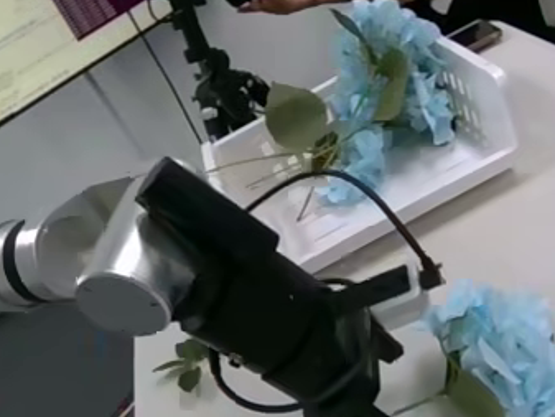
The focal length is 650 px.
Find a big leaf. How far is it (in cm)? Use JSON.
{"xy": [290, 117], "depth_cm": 92.9}
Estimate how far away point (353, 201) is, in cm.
85.9
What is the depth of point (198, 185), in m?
0.420
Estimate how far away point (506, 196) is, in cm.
75.1
